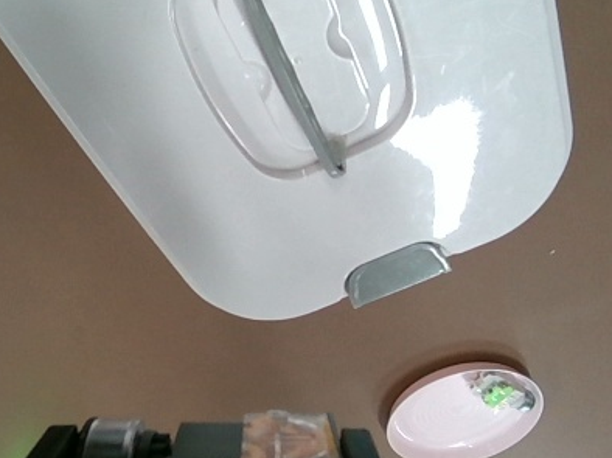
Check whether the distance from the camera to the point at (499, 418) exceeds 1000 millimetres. No
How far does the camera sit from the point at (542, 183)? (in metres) Roughly 0.352 metres
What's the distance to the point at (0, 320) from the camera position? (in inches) Roughly 21.9 inches
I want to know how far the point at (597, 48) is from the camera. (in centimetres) Roughly 48.4 centimetres
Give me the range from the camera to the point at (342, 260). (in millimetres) Roughly 367 millimetres
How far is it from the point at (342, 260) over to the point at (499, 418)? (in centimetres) Roughly 47.4 centimetres
